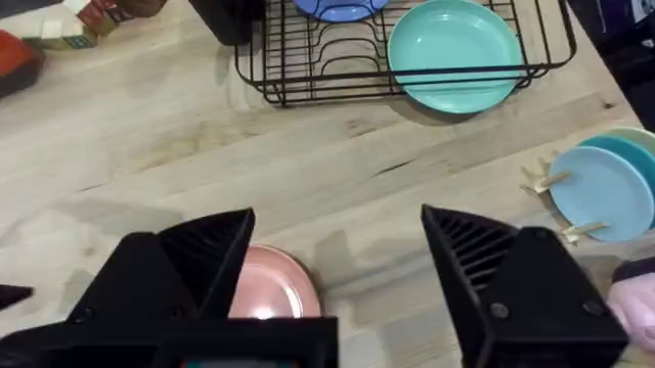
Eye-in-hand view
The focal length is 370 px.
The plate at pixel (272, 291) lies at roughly 460 mm from the camera.
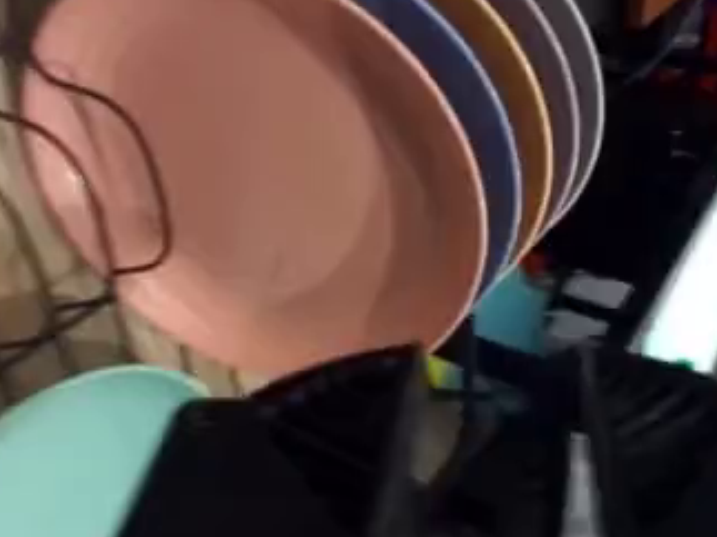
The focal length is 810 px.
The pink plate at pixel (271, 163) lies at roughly 322 mm from the camera.
